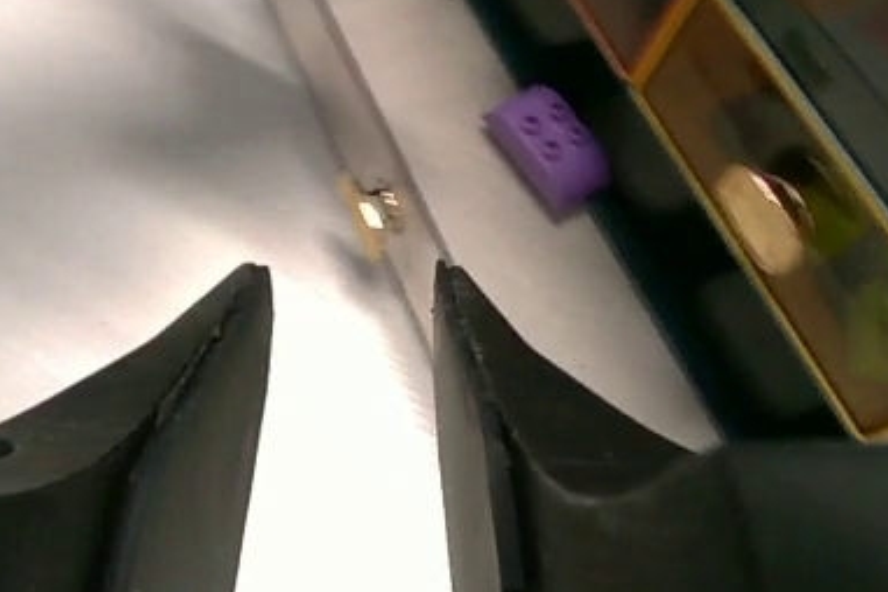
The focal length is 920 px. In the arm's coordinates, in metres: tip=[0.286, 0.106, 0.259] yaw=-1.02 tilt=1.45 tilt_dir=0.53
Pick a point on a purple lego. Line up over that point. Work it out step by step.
Purple lego: at (537, 127)
Spot straight below the gripper: (289, 559)
Offset right in the image: about 0.104 m
Offset up in the image: about 0.191 m
Image right, in the arm's axes = (cos(yaw), sin(yaw)) = (cos(-1.02), sin(-1.02)) = (0.523, -0.852)
Image up, in the arm's axes = (-sin(yaw), cos(yaw)) = (0.852, 0.523)
Move = offset right * image right + offset up * image up = 0.104 * (0.523, -0.852) + 0.191 * (0.852, 0.523) = (0.217, 0.011) m
Goal = tip + move = (0.286, 0.106) + (0.217, 0.011) = (0.503, 0.117) m
Distance to move = sqrt(0.217^2 + 0.011^2) = 0.217 m
Lined up already (within 0.02 m)? 0.217 >= 0.02, so no
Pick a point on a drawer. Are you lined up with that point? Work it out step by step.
Drawer: at (884, 336)
Spot straight below the gripper: (289, 559)
Offset right in the image: about 0.185 m
Offset up in the image: about 0.052 m
Image right, in the arm's axes = (cos(yaw), sin(yaw)) = (cos(-1.02), sin(-1.02)) = (0.523, -0.852)
Image up, in the arm's axes = (-sin(yaw), cos(yaw)) = (0.852, 0.523)
Move = offset right * image right + offset up * image up = 0.185 * (0.523, -0.852) + 0.052 * (0.852, 0.523) = (0.141, -0.130) m
Goal = tip + move = (0.286, 0.106) + (0.141, -0.130) = (0.427, -0.024) m
Distance to move = sqrt(0.141^2 + (-0.130)^2) = 0.192 m
Lined up (within 0.02 m)? 0.192 >= 0.02, so no
